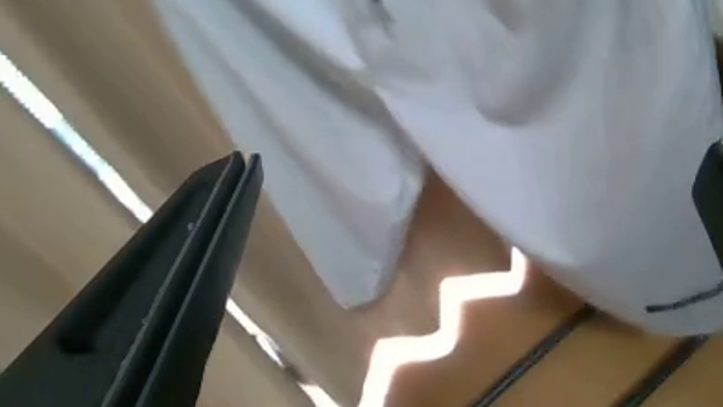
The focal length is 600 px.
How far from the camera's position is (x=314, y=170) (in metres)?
0.579

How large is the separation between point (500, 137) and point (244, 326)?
1.462 feet

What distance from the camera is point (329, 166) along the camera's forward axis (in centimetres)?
57.8

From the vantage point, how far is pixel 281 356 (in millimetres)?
817

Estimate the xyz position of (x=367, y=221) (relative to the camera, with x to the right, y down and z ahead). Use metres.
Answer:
(0.008, 0.018, 0.628)

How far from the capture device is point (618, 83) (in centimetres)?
40.0

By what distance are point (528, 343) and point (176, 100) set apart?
25.00 inches

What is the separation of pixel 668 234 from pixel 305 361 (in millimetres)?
527

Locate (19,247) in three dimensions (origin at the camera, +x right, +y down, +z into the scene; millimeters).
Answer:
(-329, 43, 626)

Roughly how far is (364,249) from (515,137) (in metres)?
0.247

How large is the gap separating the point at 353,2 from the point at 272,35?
0.249 feet

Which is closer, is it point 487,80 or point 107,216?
point 487,80

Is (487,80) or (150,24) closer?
(487,80)

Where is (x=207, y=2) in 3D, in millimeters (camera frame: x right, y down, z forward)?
(-114, -151, 467)

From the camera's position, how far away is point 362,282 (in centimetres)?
70.2

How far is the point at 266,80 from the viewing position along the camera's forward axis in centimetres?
51.3

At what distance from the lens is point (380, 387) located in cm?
95.7

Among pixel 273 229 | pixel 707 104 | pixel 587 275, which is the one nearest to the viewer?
pixel 707 104

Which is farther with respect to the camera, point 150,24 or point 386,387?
point 386,387

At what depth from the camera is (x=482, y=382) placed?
3.052 ft

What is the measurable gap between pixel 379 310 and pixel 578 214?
45.6cm

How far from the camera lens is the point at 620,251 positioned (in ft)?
1.620

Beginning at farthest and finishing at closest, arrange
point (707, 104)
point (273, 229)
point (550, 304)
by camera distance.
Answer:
point (550, 304) > point (273, 229) > point (707, 104)
